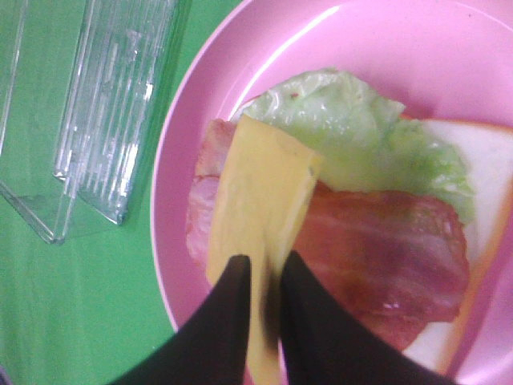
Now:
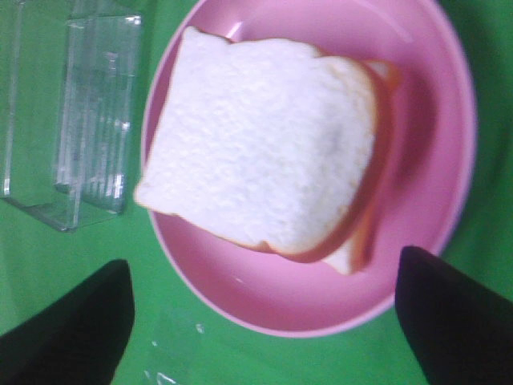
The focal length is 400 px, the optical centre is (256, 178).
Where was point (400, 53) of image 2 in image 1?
out of view
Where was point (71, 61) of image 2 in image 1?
[88, 32]
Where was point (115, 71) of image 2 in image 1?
[137, 55]
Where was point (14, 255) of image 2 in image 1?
[1, 236]
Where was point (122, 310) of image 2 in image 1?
on the gripper
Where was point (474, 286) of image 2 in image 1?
on the gripper
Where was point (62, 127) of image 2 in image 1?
[68, 108]
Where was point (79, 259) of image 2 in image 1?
[68, 262]
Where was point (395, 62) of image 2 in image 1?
out of view
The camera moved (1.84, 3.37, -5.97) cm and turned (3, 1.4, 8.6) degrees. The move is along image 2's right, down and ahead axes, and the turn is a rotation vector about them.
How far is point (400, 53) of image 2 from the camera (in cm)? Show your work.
Same point in image 1: out of view, so can't triangulate
Depth ≈ 20.3 cm
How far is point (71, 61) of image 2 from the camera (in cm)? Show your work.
Same point in image 1: (88, 32)
Lens distortion: small
With the camera's turn undone = (88, 32) rotated by (-3, -1.4, -8.6) degrees = (61, 81)
Shift in y = 81 − 61 = 20 px
Pixels from centre = 81 − 178 = -97 px
Depth = (focal length × move down − pixels from centre × move ahead) ÷ shift = (400 × 3.37 − (-97) × (-5.97)) ÷ 20 = (1348 − 579.09) ÷ 20 = 768.91 ÷ 20 = 38.4 cm
